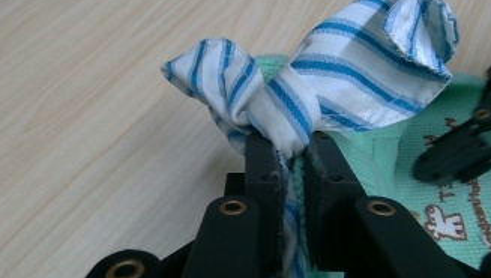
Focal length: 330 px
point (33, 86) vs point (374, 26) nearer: point (374, 26)
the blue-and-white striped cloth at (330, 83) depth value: 10 cm
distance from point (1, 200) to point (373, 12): 22 cm
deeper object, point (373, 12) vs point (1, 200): point (1, 200)
